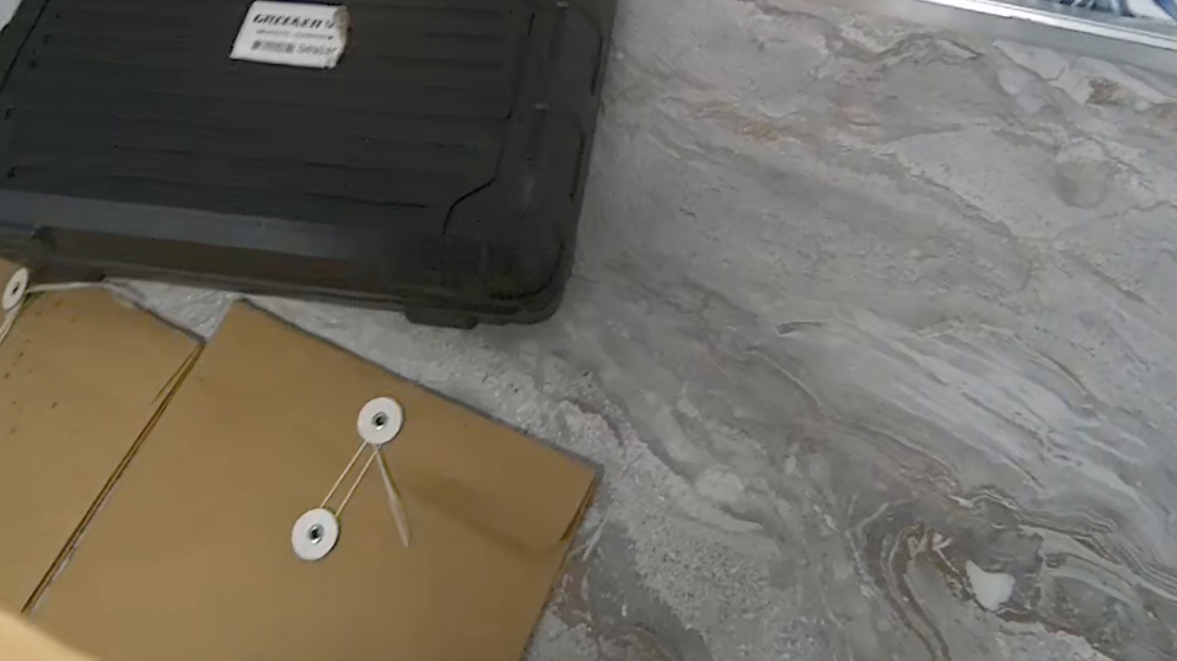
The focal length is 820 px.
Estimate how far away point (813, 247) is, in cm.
47.4
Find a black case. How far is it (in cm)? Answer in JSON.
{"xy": [387, 179], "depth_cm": 42.6}
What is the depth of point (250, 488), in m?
0.442
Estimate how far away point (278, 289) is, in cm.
46.8
